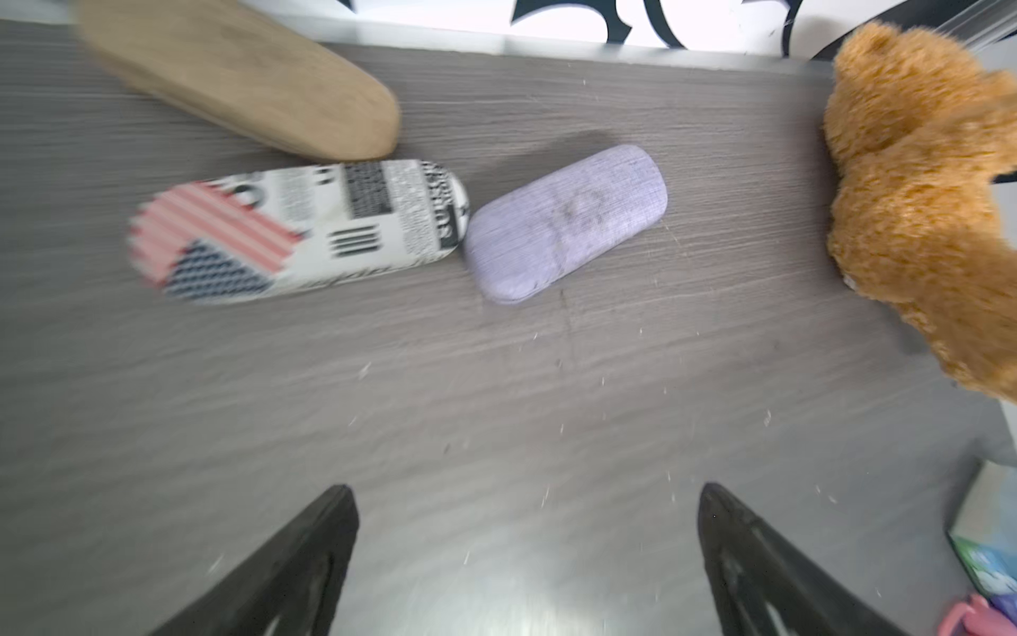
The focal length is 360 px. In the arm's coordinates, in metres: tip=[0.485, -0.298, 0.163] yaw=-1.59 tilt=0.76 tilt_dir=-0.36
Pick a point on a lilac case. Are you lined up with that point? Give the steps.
Lilac case: at (542, 230)
Where the gripper would land if lowered vertically: (454, 445)
Offset right in the picture ≈ 0.044 m
Offset up in the picture ≈ 0.120 m
Picture right, in the arm's axes = (cos(yaw), sin(yaw)) = (cos(-1.59), sin(-1.59)) = (-0.019, -1.000)
Picture up, in the arm's axes = (-sin(yaw), cos(yaw)) = (1.000, -0.019)
Move = offset right × picture right + offset up × picture up = 0.044 × (-0.019, -1.000) + 0.120 × (1.000, -0.019) = (0.119, -0.046) m
New position = tip + move = (0.485, -0.298) + (0.119, -0.046) = (0.604, -0.344) m
Length of the move = √(0.119² + (-0.046)²) = 0.128 m
Lined up (within 0.02 m)? 0.128 ≥ 0.02, so no
